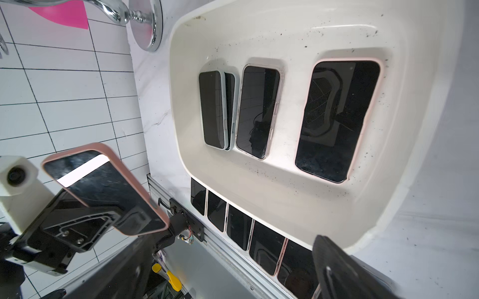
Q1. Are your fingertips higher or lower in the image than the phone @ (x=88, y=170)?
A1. lower

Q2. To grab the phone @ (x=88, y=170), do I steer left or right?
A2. left

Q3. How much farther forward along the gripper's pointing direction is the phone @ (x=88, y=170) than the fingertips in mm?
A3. 68

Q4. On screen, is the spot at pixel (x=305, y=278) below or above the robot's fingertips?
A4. below

